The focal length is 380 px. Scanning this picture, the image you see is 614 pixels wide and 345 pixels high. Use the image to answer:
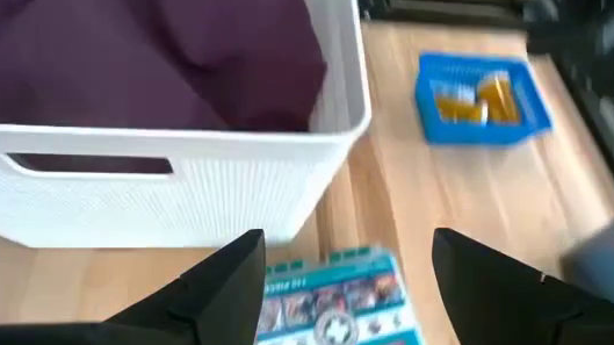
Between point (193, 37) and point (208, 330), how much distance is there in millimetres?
261

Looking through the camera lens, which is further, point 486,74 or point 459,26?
point 459,26

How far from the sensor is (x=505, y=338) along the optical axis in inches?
2.81

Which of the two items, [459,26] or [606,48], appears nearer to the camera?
[606,48]

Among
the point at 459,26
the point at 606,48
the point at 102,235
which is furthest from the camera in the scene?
the point at 459,26

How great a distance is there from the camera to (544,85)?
1.858 ft

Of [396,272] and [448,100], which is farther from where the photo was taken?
[448,100]

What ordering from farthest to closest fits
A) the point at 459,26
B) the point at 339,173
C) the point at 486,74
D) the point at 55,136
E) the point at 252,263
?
the point at 459,26 > the point at 486,74 > the point at 339,173 > the point at 55,136 > the point at 252,263

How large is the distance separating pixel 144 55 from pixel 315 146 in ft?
0.473

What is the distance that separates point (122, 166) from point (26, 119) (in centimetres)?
8.0

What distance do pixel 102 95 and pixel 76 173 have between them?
0.057 m

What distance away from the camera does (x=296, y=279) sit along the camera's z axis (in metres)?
0.330

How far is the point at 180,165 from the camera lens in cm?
22.0

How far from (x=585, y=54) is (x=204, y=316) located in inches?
12.97

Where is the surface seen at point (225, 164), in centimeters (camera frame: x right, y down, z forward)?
(-4.6, -0.5, 22.0)

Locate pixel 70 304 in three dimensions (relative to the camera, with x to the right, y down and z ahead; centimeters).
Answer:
(-21.4, 12.0, 34.6)

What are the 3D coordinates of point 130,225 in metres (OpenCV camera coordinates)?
(-0.144, 0.044, 0.313)

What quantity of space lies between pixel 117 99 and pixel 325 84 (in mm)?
145

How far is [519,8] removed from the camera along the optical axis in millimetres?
640

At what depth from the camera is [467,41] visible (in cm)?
59.6

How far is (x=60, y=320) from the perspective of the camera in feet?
1.110

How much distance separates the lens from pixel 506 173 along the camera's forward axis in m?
0.473

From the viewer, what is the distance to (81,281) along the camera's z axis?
357mm
